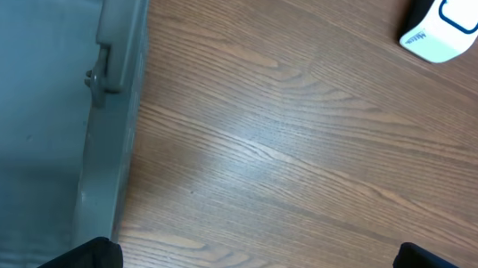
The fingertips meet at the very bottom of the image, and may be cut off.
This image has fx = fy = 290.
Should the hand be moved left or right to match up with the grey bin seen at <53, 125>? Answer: left
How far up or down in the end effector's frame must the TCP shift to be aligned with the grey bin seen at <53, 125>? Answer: 5.5 cm down
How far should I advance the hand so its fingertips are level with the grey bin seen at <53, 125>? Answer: 26.6 cm
